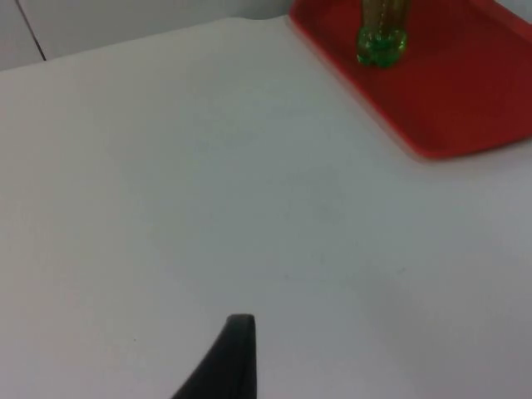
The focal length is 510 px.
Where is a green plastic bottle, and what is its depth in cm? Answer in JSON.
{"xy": [381, 41], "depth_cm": 61.9}
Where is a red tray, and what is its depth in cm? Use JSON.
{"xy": [455, 97], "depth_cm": 59.6}
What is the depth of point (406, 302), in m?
0.435
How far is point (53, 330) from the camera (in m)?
0.438
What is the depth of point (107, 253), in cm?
48.7
